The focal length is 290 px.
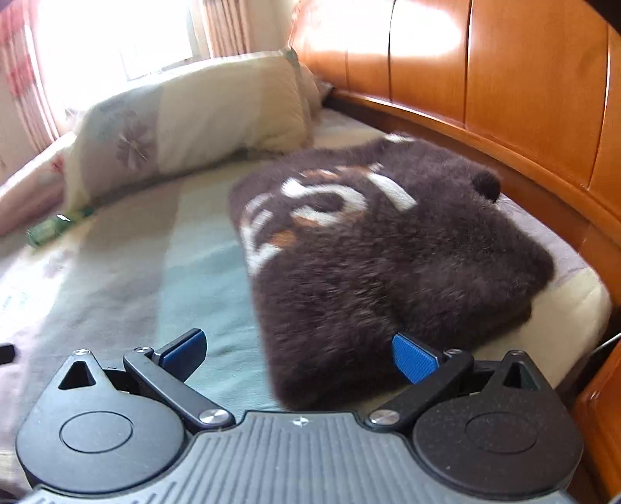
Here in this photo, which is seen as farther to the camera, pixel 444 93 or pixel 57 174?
pixel 57 174

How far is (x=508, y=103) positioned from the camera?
0.28m

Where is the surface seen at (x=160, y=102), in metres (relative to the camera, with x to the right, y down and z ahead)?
(-0.304, -0.350, 0.507)

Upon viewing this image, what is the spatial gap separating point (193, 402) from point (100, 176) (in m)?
0.68

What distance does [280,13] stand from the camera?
64.33 inches

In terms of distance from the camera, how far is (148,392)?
0.07m

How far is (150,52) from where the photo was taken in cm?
175.5

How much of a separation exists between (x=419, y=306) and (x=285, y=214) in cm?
12.3

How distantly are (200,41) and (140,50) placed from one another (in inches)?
21.94

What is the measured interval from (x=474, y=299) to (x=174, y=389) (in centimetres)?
15.2

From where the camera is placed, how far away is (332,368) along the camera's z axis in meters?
0.14

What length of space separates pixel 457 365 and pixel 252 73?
0.65 metres

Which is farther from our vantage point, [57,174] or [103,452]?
[57,174]

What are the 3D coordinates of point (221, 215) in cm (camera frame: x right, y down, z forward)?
(-11.6, -7.2, 41.5)

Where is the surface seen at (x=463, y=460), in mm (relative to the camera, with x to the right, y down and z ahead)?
(30, 37, 39)

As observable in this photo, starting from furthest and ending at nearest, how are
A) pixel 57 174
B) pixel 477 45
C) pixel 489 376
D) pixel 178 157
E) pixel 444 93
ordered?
pixel 57 174 > pixel 178 157 > pixel 444 93 > pixel 477 45 > pixel 489 376

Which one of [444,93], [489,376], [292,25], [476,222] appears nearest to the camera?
[489,376]

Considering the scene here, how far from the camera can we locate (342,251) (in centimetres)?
18.0

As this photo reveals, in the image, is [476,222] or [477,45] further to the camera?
[477,45]

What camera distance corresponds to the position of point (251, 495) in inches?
1.43

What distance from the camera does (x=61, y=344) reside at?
0.875 feet

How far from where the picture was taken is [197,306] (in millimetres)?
281

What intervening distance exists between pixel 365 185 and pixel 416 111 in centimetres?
39.5
